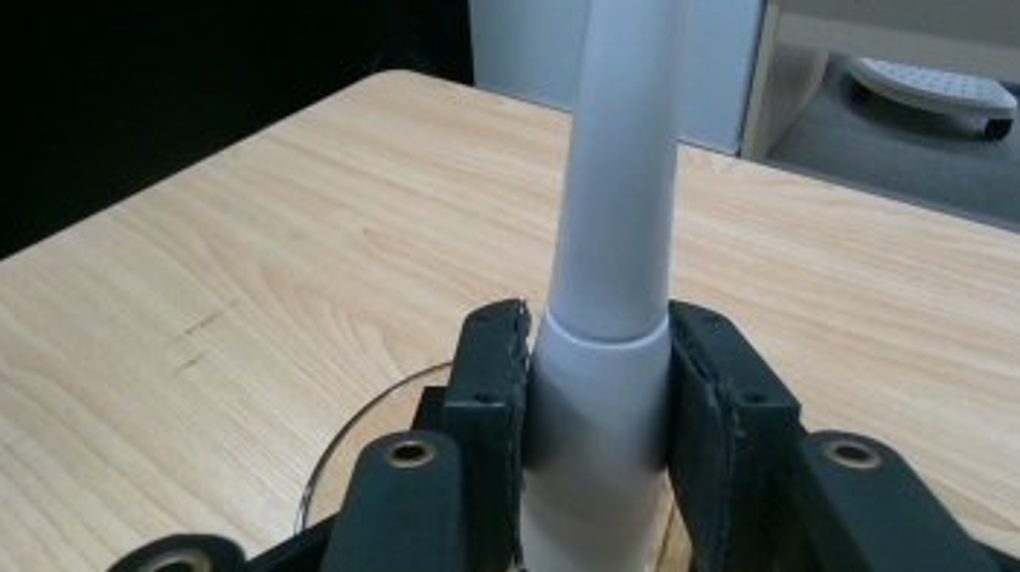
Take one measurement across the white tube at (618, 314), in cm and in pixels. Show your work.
Real span ≈ 1.6 cm
Endpoints: (548, 310), (664, 317)
Span in pixels = √((664 - 548)² + (317 - 310)²) = 116 px
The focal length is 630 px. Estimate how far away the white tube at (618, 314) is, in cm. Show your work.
Depth = focal length · real span / span in pixels = 630 · 1.6 / 116 = 8.7 cm
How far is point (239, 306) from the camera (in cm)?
32.0
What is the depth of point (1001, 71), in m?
1.034
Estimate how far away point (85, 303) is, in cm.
32.8
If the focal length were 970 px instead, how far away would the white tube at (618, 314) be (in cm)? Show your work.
Depth = focal length · real span / span in pixels = 970 · 1.6 / 116 = 13.4 cm
